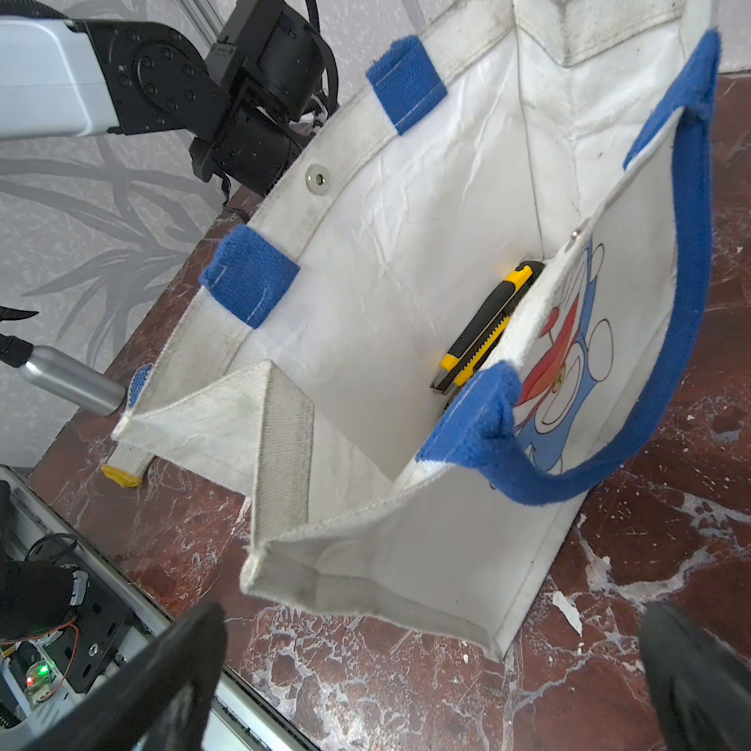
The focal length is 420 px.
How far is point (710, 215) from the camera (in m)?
0.203
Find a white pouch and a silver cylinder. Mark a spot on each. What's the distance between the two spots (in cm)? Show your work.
White pouch: at (520, 142), depth ≈ 30.9 cm
Silver cylinder: at (52, 371), depth ≈ 52.7 cm
Gap across the image ≈ 55.8 cm
Depth gap = 52.7 − 30.9 = 21.8 cm
Distance = √(gap across the image² + depth gap²) = √(55.8² + 21.8²) = 59.9 cm
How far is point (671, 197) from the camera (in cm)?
22.4
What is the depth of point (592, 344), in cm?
30.7
